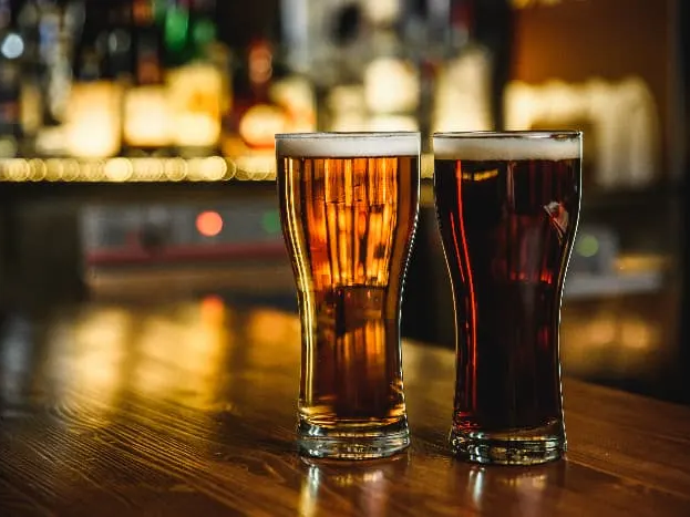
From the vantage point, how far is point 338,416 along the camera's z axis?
0.75 metres

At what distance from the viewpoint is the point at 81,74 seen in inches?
114

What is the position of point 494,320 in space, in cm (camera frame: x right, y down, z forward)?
(9, 4, 74)

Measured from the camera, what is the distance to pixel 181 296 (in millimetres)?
3170

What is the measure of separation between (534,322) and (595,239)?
2.69 meters

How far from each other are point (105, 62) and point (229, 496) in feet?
7.85

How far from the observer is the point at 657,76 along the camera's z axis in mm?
3264

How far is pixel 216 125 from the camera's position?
2.95m

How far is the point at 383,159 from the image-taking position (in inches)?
29.0

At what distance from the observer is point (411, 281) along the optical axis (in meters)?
3.37

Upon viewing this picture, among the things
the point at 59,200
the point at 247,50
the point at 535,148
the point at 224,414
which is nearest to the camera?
the point at 535,148

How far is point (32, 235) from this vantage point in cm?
274

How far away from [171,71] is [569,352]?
124 cm

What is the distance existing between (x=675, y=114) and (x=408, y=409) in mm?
2514

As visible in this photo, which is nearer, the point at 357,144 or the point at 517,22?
the point at 357,144

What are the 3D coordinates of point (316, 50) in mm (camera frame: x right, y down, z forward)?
(-80, -581, 3384)

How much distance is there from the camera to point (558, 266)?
2.47 feet

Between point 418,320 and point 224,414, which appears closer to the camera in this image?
point 224,414

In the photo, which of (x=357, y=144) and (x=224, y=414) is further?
(x=224, y=414)

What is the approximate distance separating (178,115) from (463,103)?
0.91m

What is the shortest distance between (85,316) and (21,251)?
1.19 m

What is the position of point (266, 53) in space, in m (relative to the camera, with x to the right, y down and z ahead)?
(-0.21, -0.54, 3.17)

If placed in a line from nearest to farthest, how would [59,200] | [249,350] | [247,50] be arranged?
[249,350]
[59,200]
[247,50]
